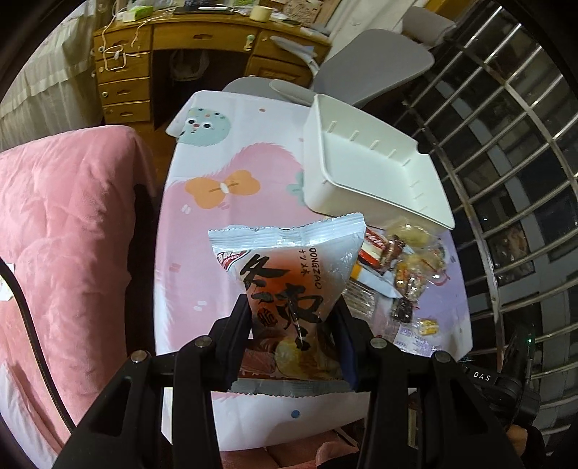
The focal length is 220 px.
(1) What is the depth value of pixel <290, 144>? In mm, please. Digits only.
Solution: 407
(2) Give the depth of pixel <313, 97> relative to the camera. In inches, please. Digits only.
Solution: 18.9
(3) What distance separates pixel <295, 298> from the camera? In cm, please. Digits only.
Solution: 9.2
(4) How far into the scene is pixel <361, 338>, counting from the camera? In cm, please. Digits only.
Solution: 8.0
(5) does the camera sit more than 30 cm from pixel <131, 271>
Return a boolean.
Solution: True
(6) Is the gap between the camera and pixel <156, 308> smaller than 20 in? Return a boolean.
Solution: True
